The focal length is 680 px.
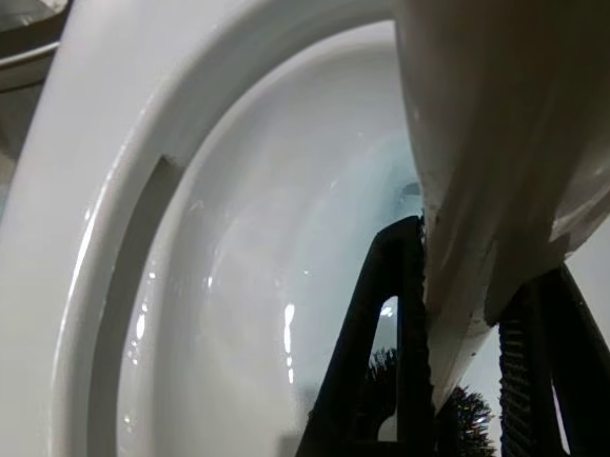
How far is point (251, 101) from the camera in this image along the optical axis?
1.241 ft

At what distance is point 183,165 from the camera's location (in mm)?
362

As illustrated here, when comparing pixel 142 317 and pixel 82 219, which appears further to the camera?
pixel 142 317

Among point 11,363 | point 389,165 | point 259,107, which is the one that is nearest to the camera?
point 11,363

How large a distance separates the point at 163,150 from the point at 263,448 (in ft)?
0.602

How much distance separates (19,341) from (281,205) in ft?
0.575

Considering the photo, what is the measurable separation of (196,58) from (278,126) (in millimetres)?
90

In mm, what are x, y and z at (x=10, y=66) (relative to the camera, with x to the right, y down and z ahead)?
(-179, -98, 450)

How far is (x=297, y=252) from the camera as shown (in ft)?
1.410

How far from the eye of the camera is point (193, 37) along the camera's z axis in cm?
31.2

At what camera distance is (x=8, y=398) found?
0.287m

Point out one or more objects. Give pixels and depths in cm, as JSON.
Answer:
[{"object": "toilet bowl", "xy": [64, 245], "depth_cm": 30.0}]

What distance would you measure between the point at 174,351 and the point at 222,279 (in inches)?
2.12

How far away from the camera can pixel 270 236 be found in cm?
42.0

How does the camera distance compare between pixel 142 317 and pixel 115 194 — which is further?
pixel 142 317

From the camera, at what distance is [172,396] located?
36.3cm

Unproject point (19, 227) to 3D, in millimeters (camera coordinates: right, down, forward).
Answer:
(-119, 0, 303)

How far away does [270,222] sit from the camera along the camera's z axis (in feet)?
1.375
